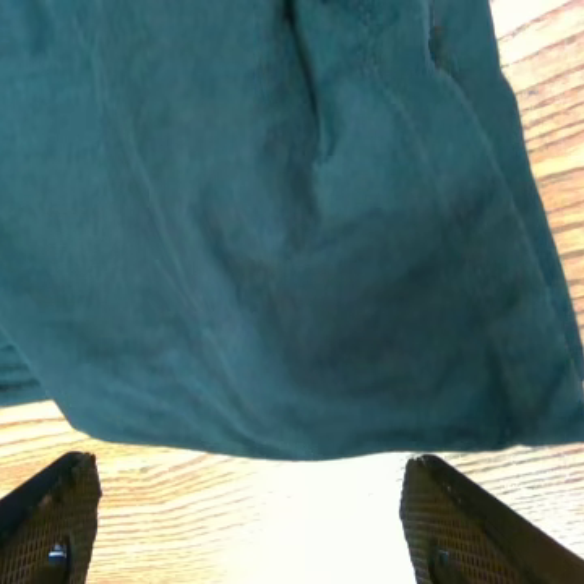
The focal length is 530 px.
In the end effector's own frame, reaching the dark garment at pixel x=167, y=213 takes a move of 3.2cm left, 1.3cm up and 12.7cm forward.
